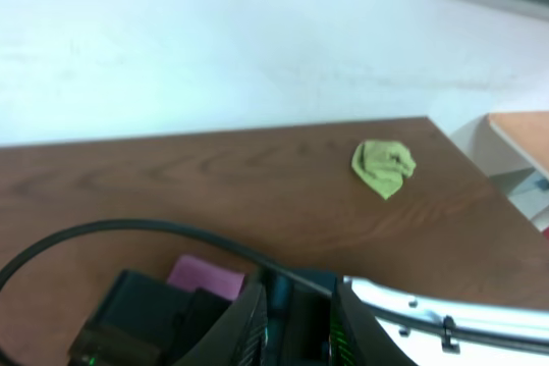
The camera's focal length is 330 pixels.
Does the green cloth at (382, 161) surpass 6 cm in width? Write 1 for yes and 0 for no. 1
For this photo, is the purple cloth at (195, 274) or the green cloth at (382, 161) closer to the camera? The purple cloth.
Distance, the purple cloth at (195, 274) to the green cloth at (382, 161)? 482 mm.
